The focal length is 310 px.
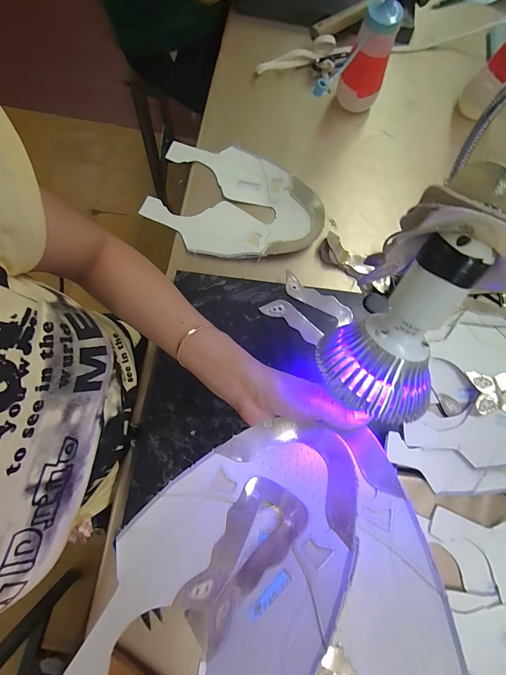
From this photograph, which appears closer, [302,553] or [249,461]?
[302,553]

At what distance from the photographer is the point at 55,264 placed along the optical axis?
10.40 inches

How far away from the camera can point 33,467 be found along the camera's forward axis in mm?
205

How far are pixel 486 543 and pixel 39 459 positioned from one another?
0.481m

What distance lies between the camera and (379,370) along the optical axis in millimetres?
207

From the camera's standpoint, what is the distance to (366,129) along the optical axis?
1.554 ft

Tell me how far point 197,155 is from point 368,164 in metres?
0.273

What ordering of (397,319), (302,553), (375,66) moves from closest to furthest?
1. (397,319)
2. (302,553)
3. (375,66)

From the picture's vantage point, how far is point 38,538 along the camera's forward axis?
0.216m

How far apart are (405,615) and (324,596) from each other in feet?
0.214

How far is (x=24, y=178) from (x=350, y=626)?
14.53 inches

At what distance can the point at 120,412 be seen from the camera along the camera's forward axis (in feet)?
1.129

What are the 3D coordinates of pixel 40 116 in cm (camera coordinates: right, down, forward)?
(-83.5, -87.8, 121.0)

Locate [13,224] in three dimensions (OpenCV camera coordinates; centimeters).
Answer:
(-13.9, -6.6, 18.2)

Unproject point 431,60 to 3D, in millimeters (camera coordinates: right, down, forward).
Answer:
(317, -492, 503)

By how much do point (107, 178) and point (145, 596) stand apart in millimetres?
1477

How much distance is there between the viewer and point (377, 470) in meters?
0.265

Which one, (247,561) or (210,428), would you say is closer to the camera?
(247,561)

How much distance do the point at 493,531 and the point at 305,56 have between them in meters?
0.729

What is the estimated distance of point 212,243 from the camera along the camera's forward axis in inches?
17.02

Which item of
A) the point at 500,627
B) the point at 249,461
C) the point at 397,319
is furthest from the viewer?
the point at 500,627

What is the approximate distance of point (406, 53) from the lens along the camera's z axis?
19.29 inches

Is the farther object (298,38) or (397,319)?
(298,38)
